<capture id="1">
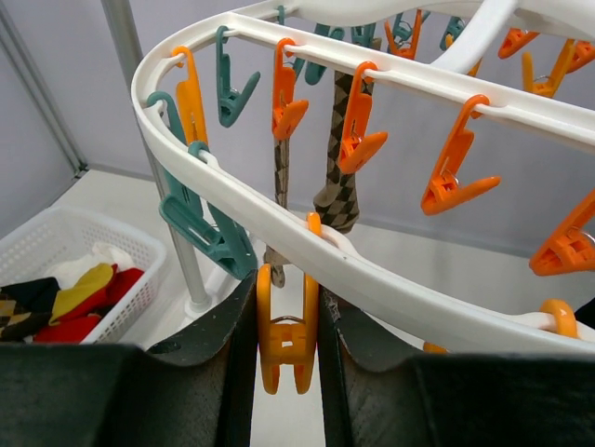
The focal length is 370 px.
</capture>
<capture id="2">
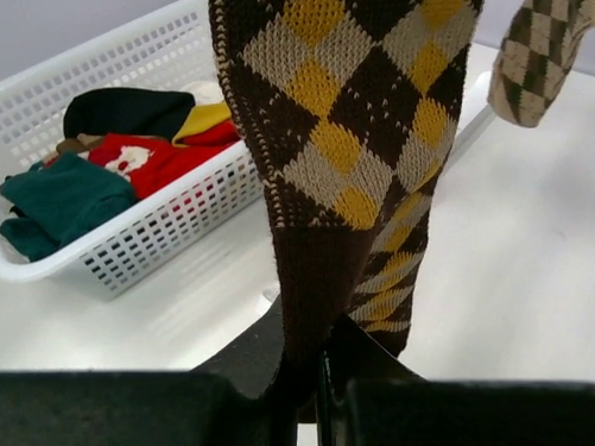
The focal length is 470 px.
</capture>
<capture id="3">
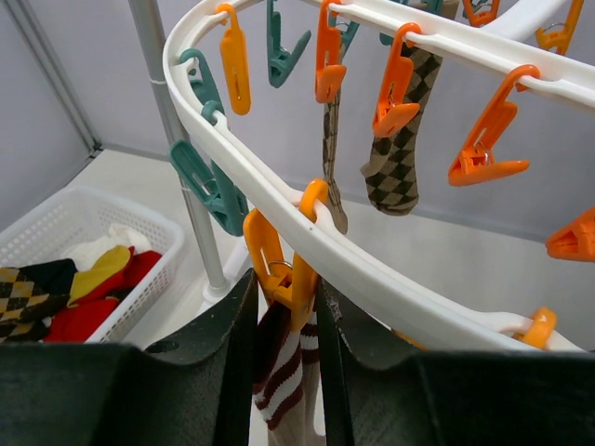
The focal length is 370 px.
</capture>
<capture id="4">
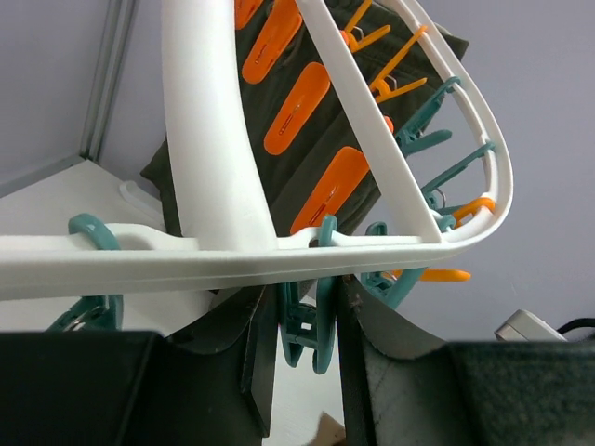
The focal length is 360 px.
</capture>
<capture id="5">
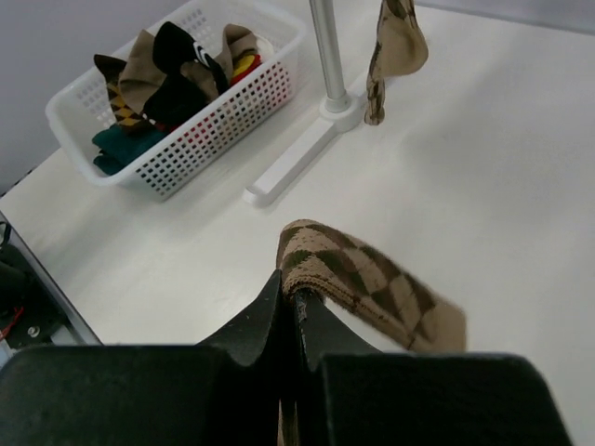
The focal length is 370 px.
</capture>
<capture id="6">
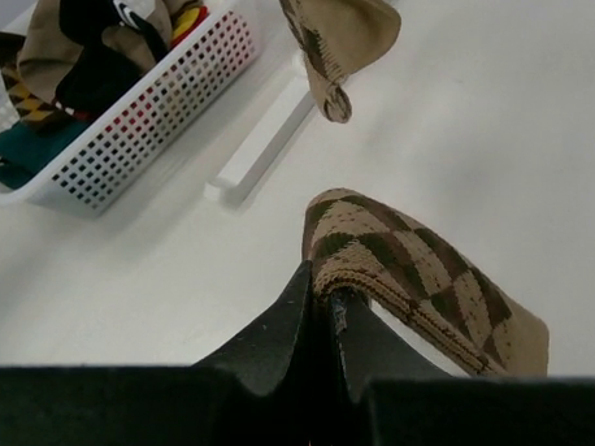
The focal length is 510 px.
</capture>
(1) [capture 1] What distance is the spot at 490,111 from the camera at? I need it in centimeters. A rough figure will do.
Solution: From the lens, the spot at 490,111 is about 17 centimeters away.
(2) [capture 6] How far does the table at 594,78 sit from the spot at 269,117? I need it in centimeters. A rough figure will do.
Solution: The distance of the spot at 269,117 from the table at 594,78 is about 31 centimeters.
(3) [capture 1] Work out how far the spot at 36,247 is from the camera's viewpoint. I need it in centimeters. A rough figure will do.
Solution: From the lens, the spot at 36,247 is about 62 centimeters away.
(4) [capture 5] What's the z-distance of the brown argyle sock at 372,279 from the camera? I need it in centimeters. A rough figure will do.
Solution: The brown argyle sock at 372,279 is at a depth of 15 centimeters.
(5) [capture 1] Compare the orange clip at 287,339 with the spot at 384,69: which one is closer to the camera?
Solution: Between the orange clip at 287,339 and the spot at 384,69, the one more in the foreground is the orange clip at 287,339.
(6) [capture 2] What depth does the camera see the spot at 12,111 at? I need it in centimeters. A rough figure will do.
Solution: Along the camera's viewing axis, the spot at 12,111 is 47 centimeters out.
